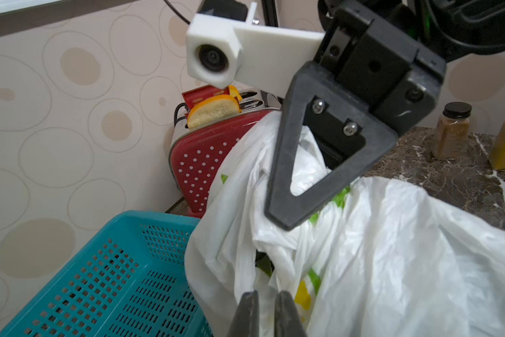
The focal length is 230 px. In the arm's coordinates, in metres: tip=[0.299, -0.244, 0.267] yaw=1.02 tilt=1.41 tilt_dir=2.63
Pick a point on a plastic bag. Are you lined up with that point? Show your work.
Plastic bag: at (416, 288)
Spot straight below the gripper: (272, 319)
Error right in the picture ≈ 0.057 m
Error up in the picture ≈ -0.003 m
Picture right, in the arm's axes = (cos(yaw), sin(yaw)) = (cos(1.02), sin(1.02)) = (0.523, 0.852)
Picture up, in the arm's axes = (-sin(yaw), cos(yaw)) = (-0.852, 0.523)
Move = error right × picture right + error up × picture up = 0.057 × (0.523, 0.852) + (-0.003) × (-0.852, 0.523) = (0.032, 0.047) m
Goal = tip + move = (0.299, -0.244) + (0.032, 0.047) = (0.331, -0.197) m
Length of the move = √(0.032² + 0.047²) = 0.057 m
Lined up (within 0.02 m)? 0.057 ≥ 0.02, so no
